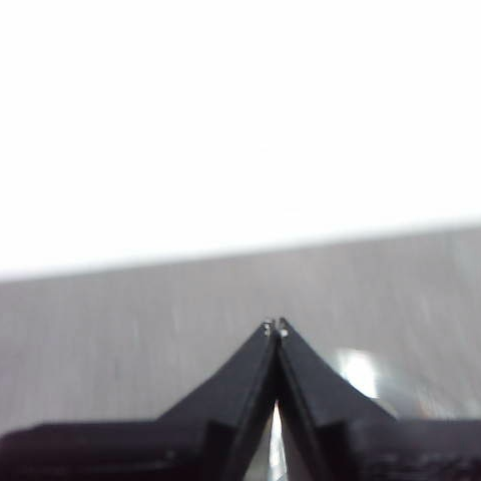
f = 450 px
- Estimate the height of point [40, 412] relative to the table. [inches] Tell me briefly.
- Measured up from the table, point [40, 412] is at 0.0 inches.
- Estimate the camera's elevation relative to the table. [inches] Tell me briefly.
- The lens's height over the table is 18.4 inches.
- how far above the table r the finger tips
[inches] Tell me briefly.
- The tool tip's height over the table is 14.8 inches.
